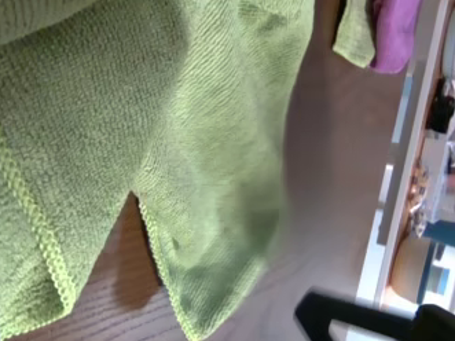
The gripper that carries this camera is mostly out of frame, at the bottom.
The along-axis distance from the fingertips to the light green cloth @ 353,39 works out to 35.4 centimeters.
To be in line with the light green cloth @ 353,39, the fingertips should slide 14.7 centimeters to the right.
